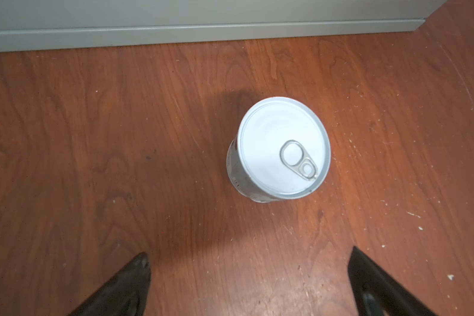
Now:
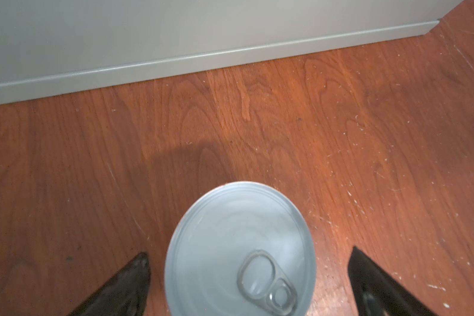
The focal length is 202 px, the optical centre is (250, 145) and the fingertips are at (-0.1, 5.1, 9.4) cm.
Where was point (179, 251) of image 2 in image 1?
[244, 135]
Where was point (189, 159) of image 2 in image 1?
[232, 101]
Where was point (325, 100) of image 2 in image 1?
[334, 72]
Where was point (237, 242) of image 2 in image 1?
[279, 134]
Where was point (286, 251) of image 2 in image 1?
[311, 143]
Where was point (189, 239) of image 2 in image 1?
[250, 129]
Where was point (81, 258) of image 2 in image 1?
[156, 158]
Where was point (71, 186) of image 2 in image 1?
[148, 109]
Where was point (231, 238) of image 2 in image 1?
[275, 131]
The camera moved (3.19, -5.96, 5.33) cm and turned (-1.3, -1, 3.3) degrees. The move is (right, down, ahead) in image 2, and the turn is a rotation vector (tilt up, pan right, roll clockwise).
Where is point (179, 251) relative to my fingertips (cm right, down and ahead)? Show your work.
Match in image 1: (244, 135)
Lens distortion: small
Without the rotation = (244, 135) rotated by (1.3, 1, -3.3) degrees = (247, 131)
Disparity in y = 131 − 251 = -120 px
Pixels from centre = 131 − 145 = -14 px
Depth = (focal length × move down − pixels from centre × move ahead) ÷ disparity = (202 × (-5.96) − (-14) × 5.33) ÷ (-120) = (-1203.92 − (-74.62)) ÷ (-120) = -1129.3 ÷ (-120) = 9.4 cm
Right of the camera ≈ -3.3 cm
Down from the camera ≈ 4.6 cm
From the fingertips = (right, down, depth) − fingertips = (-3.3, 4.6, 9.4) − (-0.1, 5.1, 9.4) = (-3.2, -0.5, 0.0) cm
If I closed now, would that point be between the fingertips? maybe
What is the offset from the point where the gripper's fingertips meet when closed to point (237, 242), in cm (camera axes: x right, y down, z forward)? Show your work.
Match in image 1: (279, 134)
Lens distortion: small
Without the rotation = (279, 134) rotated by (1.3, 1, -3.3) degrees = (282, 128)
Disparity in y = 128 − 242 = -114 px
Pixels from centre = 128 − 145 = -17 px
Depth = (focal length × move down − pixels from centre × move ahead) ÷ disparity = (202 × (-5.96) − (-17) × 5.33) ÷ (-114) = (-1203.92 − (-90.61)) ÷ (-114) = -1113.31 ÷ (-114) = 9.8 cm
Right of the camera ≈ -0.6 cm
Down from the camera ≈ 4.4 cm
From the fingertips = (right, down, depth) − fingertips = (-0.6, 4.4, 9.8) − (-0.1, 5.1, 9.4) = (-0.5, -0.7, 0.4) cm
If I closed now, would that point be between the fingertips? maybe
